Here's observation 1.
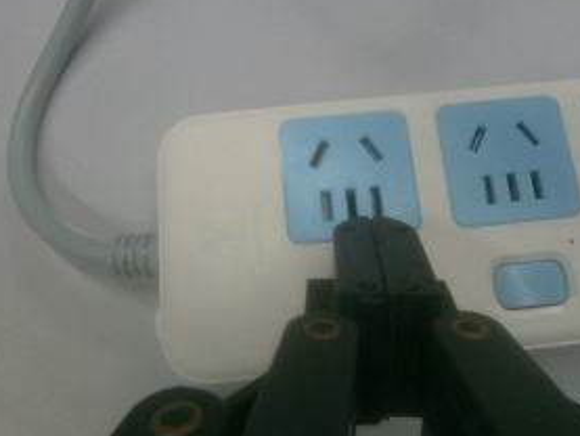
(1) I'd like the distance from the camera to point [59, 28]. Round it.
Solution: 17 centimeters
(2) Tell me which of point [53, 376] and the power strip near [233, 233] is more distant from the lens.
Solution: point [53, 376]
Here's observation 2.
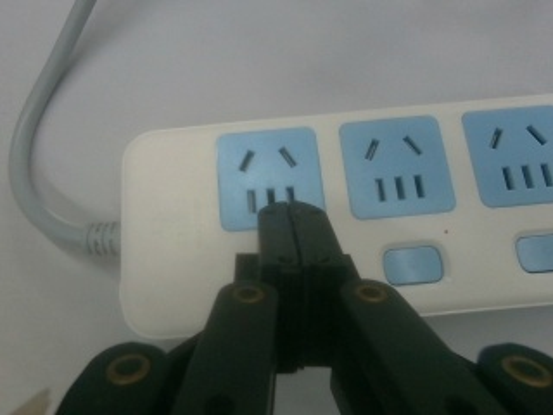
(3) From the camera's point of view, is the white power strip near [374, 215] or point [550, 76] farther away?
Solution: point [550, 76]
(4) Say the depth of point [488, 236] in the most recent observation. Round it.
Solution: 12 centimeters
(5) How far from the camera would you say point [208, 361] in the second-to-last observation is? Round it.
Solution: 11 centimeters
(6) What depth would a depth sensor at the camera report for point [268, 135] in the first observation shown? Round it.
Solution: 12 centimeters
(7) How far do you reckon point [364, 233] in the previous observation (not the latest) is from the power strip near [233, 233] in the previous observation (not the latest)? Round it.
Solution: 4 centimeters
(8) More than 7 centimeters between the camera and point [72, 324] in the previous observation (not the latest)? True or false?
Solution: true
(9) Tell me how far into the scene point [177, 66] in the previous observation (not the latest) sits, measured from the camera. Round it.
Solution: 16 centimeters
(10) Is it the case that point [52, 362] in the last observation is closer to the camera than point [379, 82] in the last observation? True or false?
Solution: true
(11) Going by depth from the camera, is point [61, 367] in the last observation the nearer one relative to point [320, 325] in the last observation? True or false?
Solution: false
